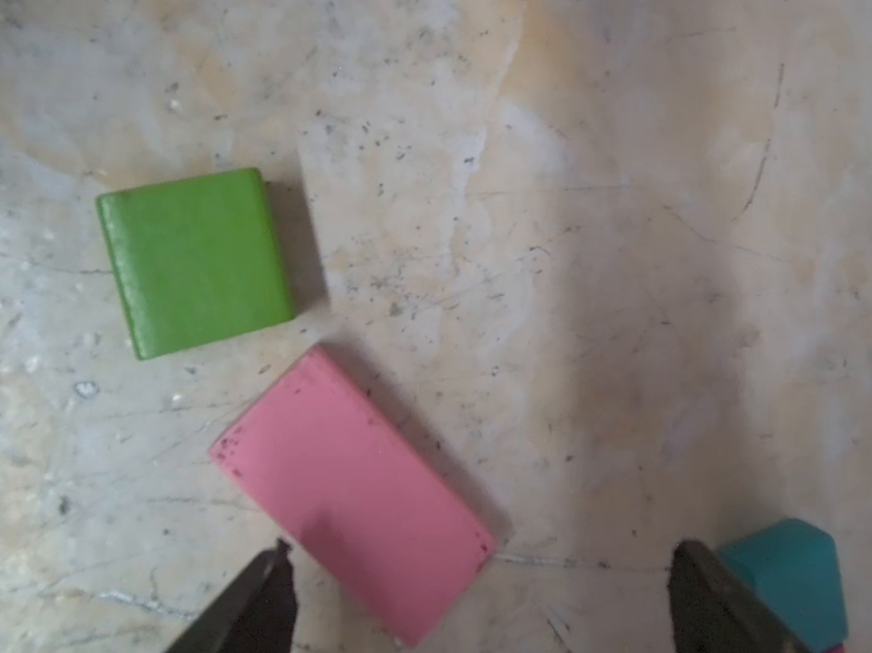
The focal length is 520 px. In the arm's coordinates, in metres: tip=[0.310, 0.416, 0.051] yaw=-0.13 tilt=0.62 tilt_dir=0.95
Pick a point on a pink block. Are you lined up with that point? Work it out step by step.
Pink block: at (356, 491)
Going straight down, the gripper lands at: (446, 548)
Error right in the picture ≈ -0.020 m
Error up in the picture ≈ 0.014 m
Picture right, in the arm's axes = (cos(yaw), sin(yaw)) = (cos(-0.13), sin(-0.13)) = (0.992, -0.130)
Picture up, in the arm's axes = (-sin(yaw), cos(yaw)) = (0.130, 0.992)
Move = error right * picture right + error up * picture up = -0.020 * (0.992, -0.130) + 0.014 * (0.130, 0.992) = (-0.018, 0.016) m
New position = tip + move = (0.310, 0.416) + (-0.018, 0.016) = (0.292, 0.432) m
Distance to move = sqrt((-0.018)^2 + 0.016^2) = 0.024 m
Lined up (within 0.02 m)? 0.024 >= 0.02, so no
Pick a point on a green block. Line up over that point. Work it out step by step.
Green block: at (196, 264)
Going straight down, the gripper lands at: (446, 548)
Error right in the picture ≈ -0.052 m
Error up in the picture ≈ 0.057 m
Picture right, in the arm's axes = (cos(yaw), sin(yaw)) = (cos(-0.13), sin(-0.13)) = (0.992, -0.130)
Picture up, in the arm's axes = (-sin(yaw), cos(yaw)) = (0.130, 0.992)
Move = error right * picture right + error up * picture up = -0.052 * (0.992, -0.130) + 0.057 * (0.130, 0.992) = (-0.044, 0.063) m
New position = tip + move = (0.310, 0.416) + (-0.044, 0.063) = (0.266, 0.479) m
Distance to move = sqrt((-0.044)^2 + 0.063^2) = 0.077 m
Lined up before the move (within 0.02 m)? 0.077 >= 0.02, so no
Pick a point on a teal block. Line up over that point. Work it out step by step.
Teal block: at (787, 576)
Going straight down, the gripper lands at: (446, 548)
Error right in the picture ≈ 0.098 m
Error up in the picture ≈ -0.017 m
Picture right, in the arm's axes = (cos(yaw), sin(yaw)) = (cos(-0.13), sin(-0.13)) = (0.992, -0.130)
Picture up, in the arm's axes = (-sin(yaw), cos(yaw)) = (0.130, 0.992)
Move = error right * picture right + error up * picture up = 0.098 * (0.992, -0.130) + (-0.017) * (0.130, 0.992) = (0.095, -0.030) m
New position = tip + move = (0.310, 0.416) + (0.095, -0.030) = (0.405, 0.386) m
Distance to move = sqrt(0.095^2 + (-0.030)^2) = 0.100 m
Lined up before the move (within 0.02 m)? 0.100 >= 0.02, so no
